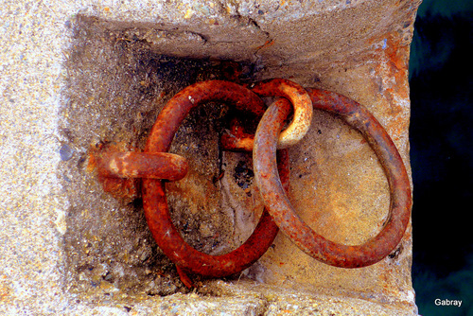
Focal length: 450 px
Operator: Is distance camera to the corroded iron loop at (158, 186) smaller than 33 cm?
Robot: nope
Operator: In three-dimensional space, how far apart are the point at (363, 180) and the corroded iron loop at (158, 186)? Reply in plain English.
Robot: Approximately 32.4 cm.
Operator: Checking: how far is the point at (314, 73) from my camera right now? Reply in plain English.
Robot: The camera is 69.7 cm from the point at (314, 73).
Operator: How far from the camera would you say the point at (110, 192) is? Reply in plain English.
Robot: Maybe 53.9 cm.
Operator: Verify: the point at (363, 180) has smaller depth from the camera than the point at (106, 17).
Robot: nope
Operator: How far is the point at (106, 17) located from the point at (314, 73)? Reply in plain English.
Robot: approx 32.8 cm
